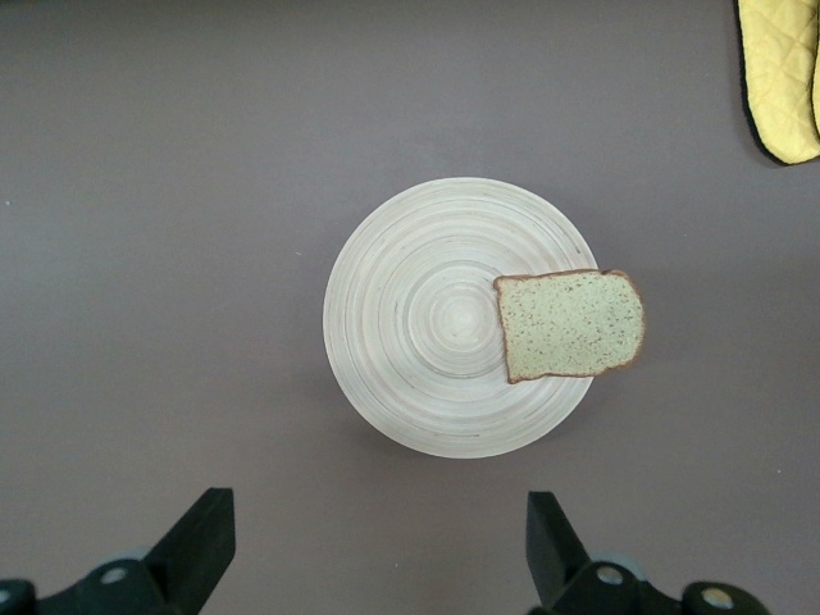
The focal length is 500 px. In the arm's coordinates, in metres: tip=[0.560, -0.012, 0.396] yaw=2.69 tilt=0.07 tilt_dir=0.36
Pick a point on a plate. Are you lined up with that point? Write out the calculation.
Plate: at (423, 320)
Going straight down, the gripper lands at: (421, 320)
Gap right in the image: about 0.002 m
Gap up in the image: about 0.000 m
Image right, in the arm's axes = (cos(yaw), sin(yaw)) = (cos(2.69), sin(2.69)) = (-0.900, 0.436)
Image up, in the arm's axes = (-sin(yaw), cos(yaw)) = (-0.436, -0.900)
Move = gap right * image right + gap up * image up = 0.002 * (-0.900, 0.436) + 0.000 * (-0.436, -0.900) = (-0.002, 0.001) m
Target = tip + move = (0.560, -0.012) + (-0.002, 0.001) = (0.558, -0.011) m
Distance to move = sqrt((-0.002)^2 + 0.001^2) = 0.002 m
Lined up (within 0.02 m)? 0.002 < 0.02, so yes
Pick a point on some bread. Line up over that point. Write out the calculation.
Bread: at (570, 324)
Going straight down, the gripper lands at: (421, 320)
Gap right in the image: about 0.153 m
Gap up in the image: about 0.000 m
Image right, in the arm's axes = (cos(yaw), sin(yaw)) = (cos(2.69), sin(2.69)) = (-0.900, 0.436)
Image up, in the arm's axes = (-sin(yaw), cos(yaw)) = (-0.436, -0.900)
Move = gap right * image right + gap up * image up = 0.153 * (-0.900, 0.436) + 0.000 * (-0.436, -0.900) = (-0.138, 0.067) m
Target = tip + move = (0.560, -0.012) + (-0.138, 0.067) = (0.422, 0.055) m
Distance to move = sqrt((-0.138)^2 + 0.067^2) = 0.153 m
Lined up before the move (within 0.02 m)? 0.153 >= 0.02, so no
